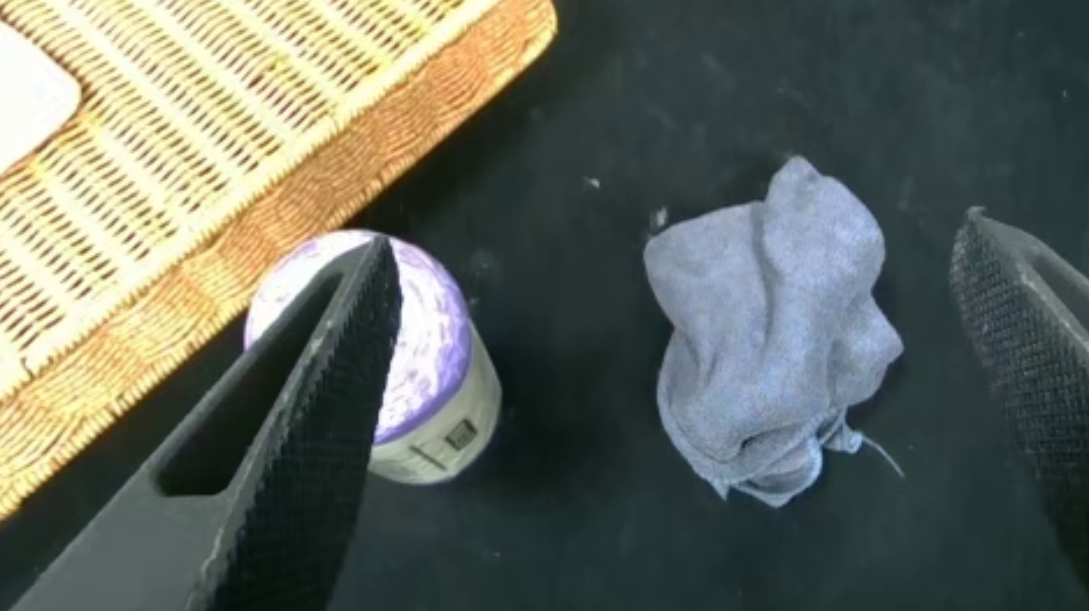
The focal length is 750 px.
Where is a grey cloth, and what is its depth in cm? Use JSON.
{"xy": [785, 347], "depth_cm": 26.9}
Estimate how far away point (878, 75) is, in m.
0.39
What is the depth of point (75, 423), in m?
0.28
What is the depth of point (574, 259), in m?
0.34
